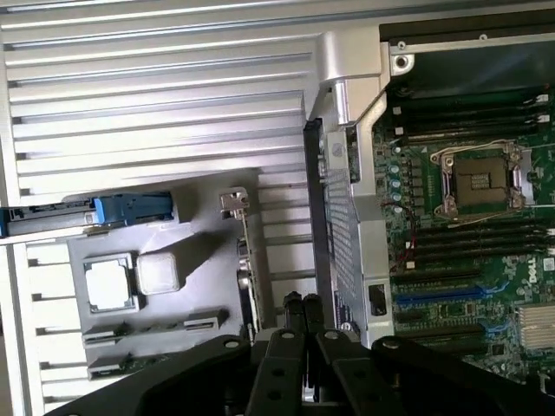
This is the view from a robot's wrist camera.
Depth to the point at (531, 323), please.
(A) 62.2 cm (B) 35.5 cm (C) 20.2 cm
(B) 35.5 cm
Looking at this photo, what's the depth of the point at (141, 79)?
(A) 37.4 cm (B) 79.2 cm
(A) 37.4 cm
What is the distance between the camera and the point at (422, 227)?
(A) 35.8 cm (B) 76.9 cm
(A) 35.8 cm
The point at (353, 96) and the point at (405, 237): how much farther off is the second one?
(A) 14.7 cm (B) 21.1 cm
(A) 14.7 cm
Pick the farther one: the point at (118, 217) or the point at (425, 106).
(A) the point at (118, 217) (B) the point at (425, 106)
(B) the point at (425, 106)
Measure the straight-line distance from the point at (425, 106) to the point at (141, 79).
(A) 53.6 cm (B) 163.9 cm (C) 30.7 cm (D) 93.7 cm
(C) 30.7 cm
